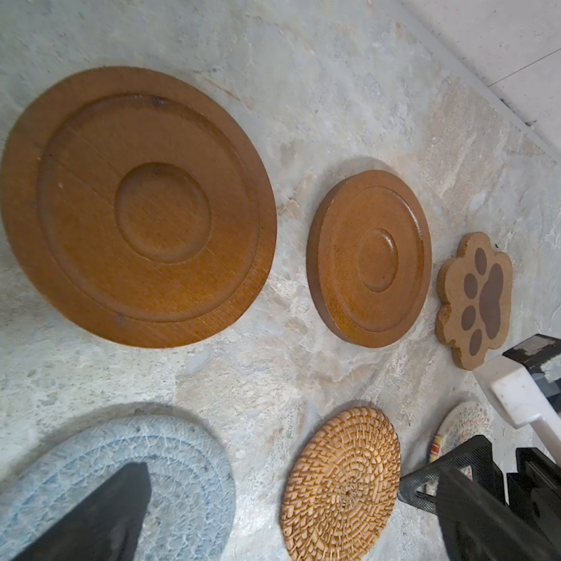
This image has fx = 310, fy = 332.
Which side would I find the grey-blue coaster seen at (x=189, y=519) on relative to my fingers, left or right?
left
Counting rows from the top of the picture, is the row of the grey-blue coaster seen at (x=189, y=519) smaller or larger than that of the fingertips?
larger
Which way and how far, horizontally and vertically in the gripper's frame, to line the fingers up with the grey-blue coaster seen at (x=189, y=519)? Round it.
left by 2 inches, down by 3 inches
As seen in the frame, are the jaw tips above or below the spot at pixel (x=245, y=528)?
above
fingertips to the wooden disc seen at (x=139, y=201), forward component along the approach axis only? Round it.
around 3 inches
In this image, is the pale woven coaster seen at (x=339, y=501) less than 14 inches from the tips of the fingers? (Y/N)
Y
